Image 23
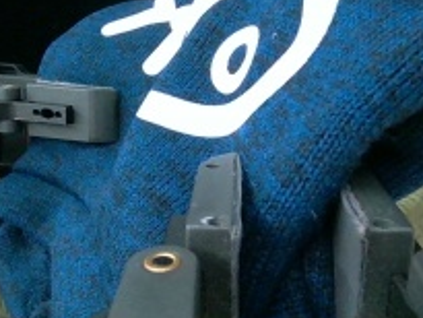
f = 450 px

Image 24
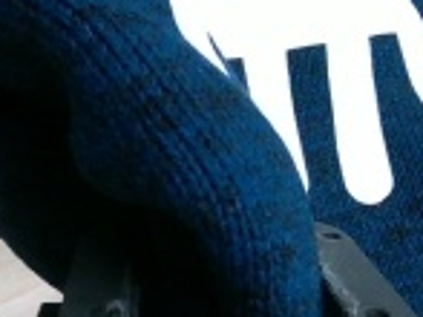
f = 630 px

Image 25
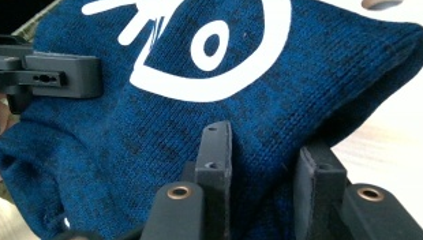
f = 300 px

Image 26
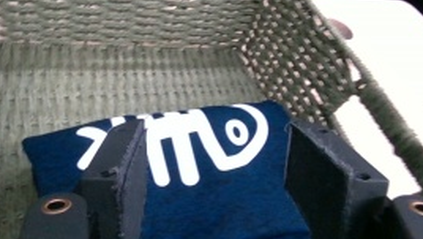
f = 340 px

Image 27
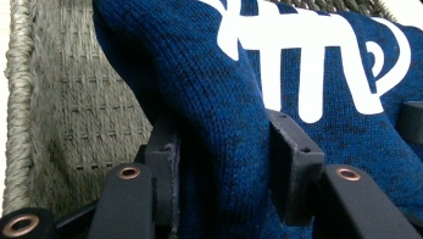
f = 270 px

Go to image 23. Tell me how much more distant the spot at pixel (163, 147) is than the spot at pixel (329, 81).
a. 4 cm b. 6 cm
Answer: a
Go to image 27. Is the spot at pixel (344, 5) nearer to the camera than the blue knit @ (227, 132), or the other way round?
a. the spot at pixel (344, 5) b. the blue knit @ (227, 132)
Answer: b
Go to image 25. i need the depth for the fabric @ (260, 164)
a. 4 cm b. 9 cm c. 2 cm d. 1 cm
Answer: b
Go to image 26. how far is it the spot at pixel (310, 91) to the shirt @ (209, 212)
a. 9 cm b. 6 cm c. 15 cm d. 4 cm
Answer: c
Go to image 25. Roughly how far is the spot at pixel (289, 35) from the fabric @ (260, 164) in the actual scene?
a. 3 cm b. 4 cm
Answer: b
